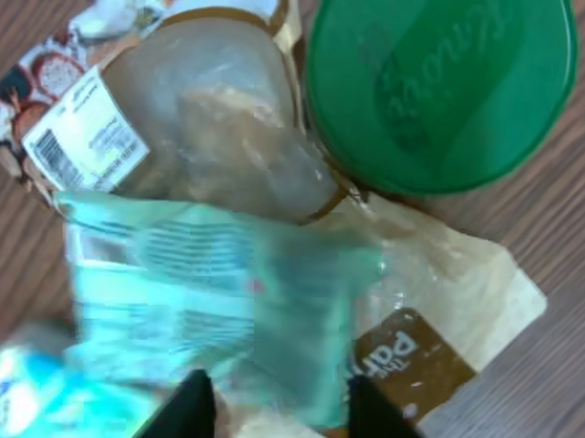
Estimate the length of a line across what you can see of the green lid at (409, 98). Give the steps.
Physical size ≈ 6.6 cm
Edges: (305, 98), (568, 98)
Size in the image = 568 - 305 = 263 px
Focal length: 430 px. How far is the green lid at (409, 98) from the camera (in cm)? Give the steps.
Depth = focal length × physical size / size in the image = 430 × 6.6 / 263 = 10.8 cm
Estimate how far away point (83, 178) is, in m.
0.170
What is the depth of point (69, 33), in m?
0.160
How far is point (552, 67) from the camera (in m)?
0.107
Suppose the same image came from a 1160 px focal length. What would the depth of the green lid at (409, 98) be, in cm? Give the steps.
Depth = focal length × physical size / size in the image = 1160 × 6.6 / 263 = 29.1 cm
